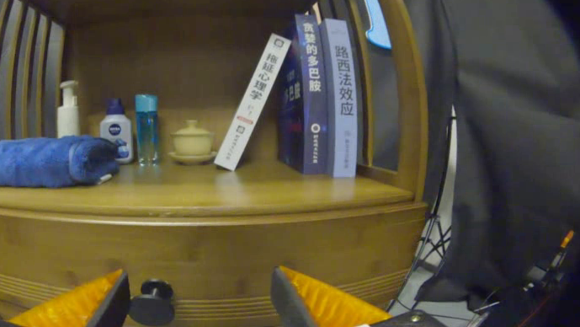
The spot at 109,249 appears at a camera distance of 182 mm.
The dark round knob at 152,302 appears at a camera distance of 177 mm.
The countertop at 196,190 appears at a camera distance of 275 mm.
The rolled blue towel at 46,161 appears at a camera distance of 212 mm.
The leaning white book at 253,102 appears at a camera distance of 406 mm.
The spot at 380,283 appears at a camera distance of 273 mm.
